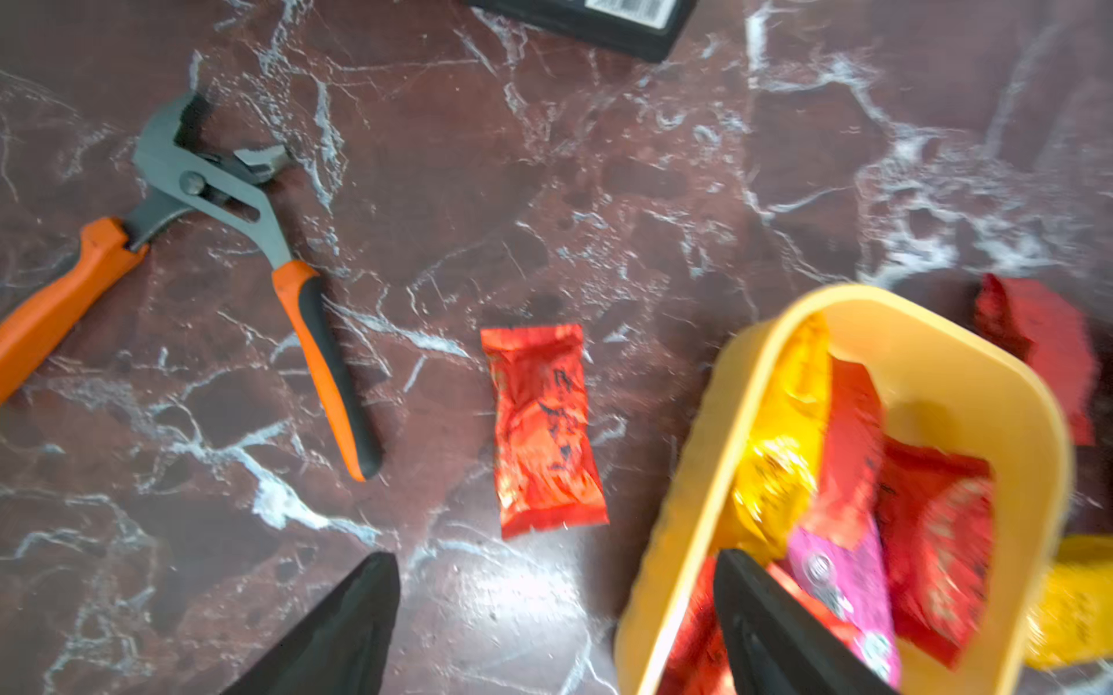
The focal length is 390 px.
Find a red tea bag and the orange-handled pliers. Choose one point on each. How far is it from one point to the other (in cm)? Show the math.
Red tea bag: at (546, 476), depth ≈ 18.9 cm
Orange-handled pliers: at (203, 182), depth ≈ 19.3 cm
Offset in the image plane ≈ 21.8 cm
Depth offset = 19.3 - 18.9 = 0.4 cm
Distance = √(offset in the image plane² + depth offset²) = √(21.8² + 0.4²) = 21.8 cm
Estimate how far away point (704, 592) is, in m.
0.195
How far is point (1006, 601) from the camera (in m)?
0.184
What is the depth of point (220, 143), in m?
0.208
